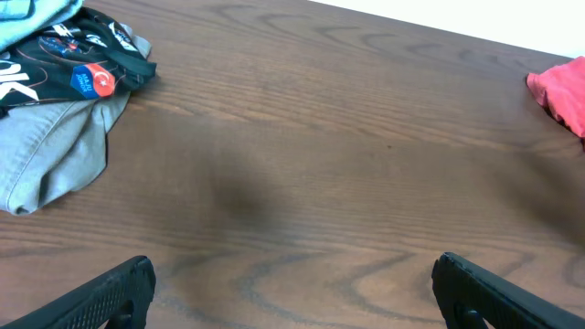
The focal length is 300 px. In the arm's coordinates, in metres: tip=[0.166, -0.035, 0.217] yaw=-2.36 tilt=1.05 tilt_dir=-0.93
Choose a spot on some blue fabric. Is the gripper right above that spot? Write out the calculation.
Blue fabric: at (21, 26)
Where the gripper would land: (232, 327)
Gap right in the image ≈ -0.231 m
Gap up in the image ≈ 0.229 m
Image right, in the arm's axes = (cos(yaw), sin(yaw)) = (cos(-2.36), sin(-2.36)) = (-0.710, -0.704)
Image up, in the arm's axes = (-sin(yaw), cos(yaw)) = (0.704, -0.710)
Move = gap right * image right + gap up * image up = -0.231 * (-0.710, -0.704) + 0.229 * (0.704, -0.710) = (0.325, 0.000) m
New position = tip + move = (0.166, -0.035) + (0.325, 0.000) = (0.491, -0.035) m
Length of the move = sqrt(0.325^2 + 0.000^2) = 0.325 m
Lined up (within 0.02 m)? 0.325 >= 0.02, so no
